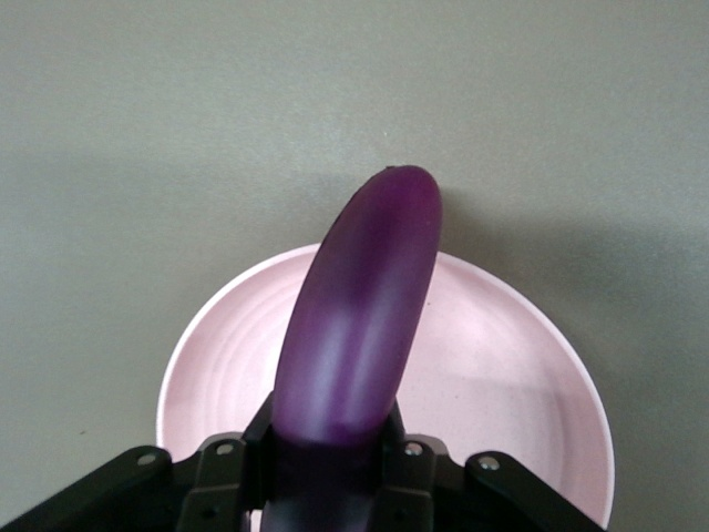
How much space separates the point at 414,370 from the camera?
0.199m

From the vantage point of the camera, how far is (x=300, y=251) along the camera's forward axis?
0.184 metres

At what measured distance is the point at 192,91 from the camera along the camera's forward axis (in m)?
0.200

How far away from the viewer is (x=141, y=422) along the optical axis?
0.773 feet

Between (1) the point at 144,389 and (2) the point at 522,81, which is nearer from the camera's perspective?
(2) the point at 522,81

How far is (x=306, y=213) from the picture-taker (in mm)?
201

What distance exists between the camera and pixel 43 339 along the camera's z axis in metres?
0.237

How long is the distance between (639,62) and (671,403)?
0.479 feet

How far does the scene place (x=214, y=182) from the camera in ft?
0.676

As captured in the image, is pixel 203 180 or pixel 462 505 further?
pixel 203 180

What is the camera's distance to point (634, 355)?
188mm

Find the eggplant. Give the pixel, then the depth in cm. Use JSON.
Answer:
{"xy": [360, 311], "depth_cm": 11.3}

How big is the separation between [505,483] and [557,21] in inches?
6.82

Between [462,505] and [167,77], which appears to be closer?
[462,505]

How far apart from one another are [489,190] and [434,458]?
0.386ft

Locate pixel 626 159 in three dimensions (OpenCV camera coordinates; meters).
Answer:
(0.111, -0.046, 0.176)

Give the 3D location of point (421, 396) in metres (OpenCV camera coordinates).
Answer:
(0.030, 0.059, 0.200)

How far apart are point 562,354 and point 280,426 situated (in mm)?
118
